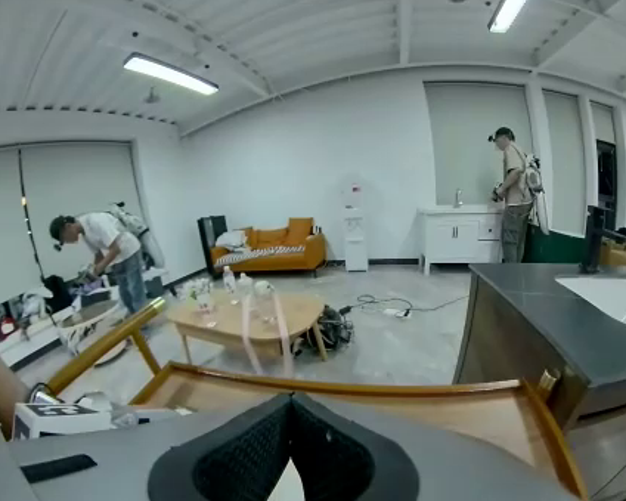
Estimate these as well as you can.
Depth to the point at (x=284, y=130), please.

Around 3.14 m

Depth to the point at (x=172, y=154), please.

Around 3.42 m

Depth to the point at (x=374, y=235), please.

Around 3.12 m

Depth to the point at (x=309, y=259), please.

Around 2.87 m

